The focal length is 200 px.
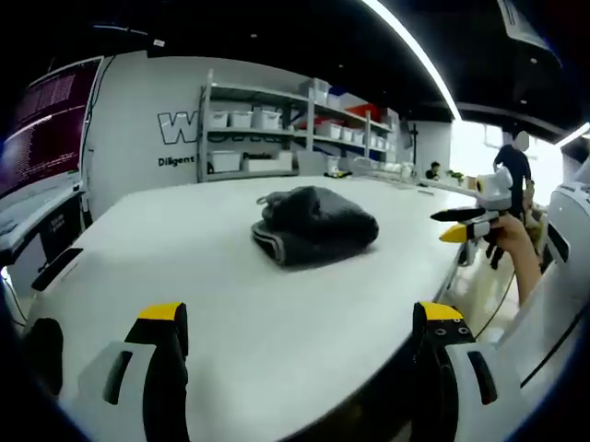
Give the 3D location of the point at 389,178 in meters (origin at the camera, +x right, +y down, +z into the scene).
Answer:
(0.636, -0.302, 1.250)

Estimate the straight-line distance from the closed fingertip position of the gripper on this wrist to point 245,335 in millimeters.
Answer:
67

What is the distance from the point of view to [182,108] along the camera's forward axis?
2030 millimetres

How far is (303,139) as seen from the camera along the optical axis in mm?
3317

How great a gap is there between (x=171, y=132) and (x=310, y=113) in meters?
2.011

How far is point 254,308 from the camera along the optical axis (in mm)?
177

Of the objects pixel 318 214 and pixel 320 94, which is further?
pixel 320 94

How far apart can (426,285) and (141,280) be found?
0.374 metres

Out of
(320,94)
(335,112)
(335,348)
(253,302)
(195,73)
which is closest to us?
(335,348)

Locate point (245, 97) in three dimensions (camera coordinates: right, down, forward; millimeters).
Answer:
(-768, -1787, 2332)

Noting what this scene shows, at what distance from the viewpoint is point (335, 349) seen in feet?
0.434

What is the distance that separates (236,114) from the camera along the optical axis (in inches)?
83.88

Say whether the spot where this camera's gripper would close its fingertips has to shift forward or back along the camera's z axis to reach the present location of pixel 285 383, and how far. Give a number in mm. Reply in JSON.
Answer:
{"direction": "back", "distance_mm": 23}

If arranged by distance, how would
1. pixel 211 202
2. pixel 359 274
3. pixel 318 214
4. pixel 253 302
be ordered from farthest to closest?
pixel 211 202, pixel 318 214, pixel 359 274, pixel 253 302

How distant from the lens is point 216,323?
151 millimetres

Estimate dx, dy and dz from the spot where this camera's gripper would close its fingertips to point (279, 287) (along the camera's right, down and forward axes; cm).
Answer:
(-1.9, 2.5, 8.9)

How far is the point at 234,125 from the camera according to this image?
2183mm

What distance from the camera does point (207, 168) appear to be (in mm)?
2301

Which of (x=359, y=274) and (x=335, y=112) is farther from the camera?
(x=335, y=112)

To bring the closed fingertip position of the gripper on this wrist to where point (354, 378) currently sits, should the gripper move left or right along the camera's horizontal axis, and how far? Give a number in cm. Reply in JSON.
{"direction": "right", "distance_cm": 4.3}

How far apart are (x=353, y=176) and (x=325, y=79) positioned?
123.20 inches

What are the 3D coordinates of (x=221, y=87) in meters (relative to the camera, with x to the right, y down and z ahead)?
(-0.934, -1.610, 1.823)

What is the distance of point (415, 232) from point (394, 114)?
19.734 feet

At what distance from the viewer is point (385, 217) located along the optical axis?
49.5 cm

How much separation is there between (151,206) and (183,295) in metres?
0.540

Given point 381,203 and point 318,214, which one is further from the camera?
point 381,203

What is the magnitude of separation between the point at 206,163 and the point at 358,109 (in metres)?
4.076
